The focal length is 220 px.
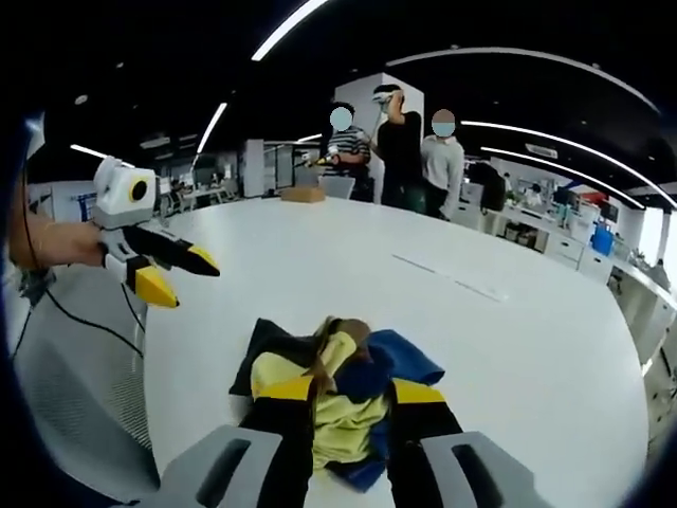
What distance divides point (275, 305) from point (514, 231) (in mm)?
4932

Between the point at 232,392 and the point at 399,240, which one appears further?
the point at 399,240

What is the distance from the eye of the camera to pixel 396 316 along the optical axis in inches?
12.93

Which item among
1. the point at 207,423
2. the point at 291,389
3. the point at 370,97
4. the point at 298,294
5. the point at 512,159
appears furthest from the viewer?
the point at 512,159

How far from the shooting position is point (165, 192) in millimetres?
3904

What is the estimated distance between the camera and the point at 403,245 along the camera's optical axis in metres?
0.64

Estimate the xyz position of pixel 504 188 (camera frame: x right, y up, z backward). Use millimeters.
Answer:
(1576, 865, -1736)

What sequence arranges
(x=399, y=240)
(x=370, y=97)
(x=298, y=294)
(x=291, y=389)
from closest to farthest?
1. (x=291, y=389)
2. (x=298, y=294)
3. (x=399, y=240)
4. (x=370, y=97)

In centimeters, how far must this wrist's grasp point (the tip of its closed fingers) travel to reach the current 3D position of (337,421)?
5.8

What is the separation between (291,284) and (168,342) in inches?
9.68

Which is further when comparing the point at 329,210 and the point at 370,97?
the point at 370,97

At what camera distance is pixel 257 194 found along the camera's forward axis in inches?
207.27

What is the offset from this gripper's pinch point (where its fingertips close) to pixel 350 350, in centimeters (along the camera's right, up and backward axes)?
(-0.9, -0.1, -3.2)

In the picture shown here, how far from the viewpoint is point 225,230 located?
76.9 cm

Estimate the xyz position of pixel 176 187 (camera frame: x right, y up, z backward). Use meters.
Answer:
(-4.261, 2.160, -4.045)

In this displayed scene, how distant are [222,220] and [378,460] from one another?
1106 millimetres

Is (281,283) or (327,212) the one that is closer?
(281,283)

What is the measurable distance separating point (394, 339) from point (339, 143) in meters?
1.72

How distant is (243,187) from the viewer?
5083mm

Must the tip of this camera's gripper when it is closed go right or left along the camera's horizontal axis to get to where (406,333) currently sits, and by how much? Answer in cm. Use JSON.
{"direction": "right", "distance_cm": 6.9}

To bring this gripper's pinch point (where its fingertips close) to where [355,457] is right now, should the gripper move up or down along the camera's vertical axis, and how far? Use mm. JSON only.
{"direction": "down", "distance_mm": 81}

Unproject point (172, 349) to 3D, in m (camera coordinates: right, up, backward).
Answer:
(-0.239, -0.103, -0.225)

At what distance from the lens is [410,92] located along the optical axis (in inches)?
92.22

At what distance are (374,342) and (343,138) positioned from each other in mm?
1752

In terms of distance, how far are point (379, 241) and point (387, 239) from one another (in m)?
0.04

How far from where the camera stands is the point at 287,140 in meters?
4.99

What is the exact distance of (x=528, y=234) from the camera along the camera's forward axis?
3.42 m
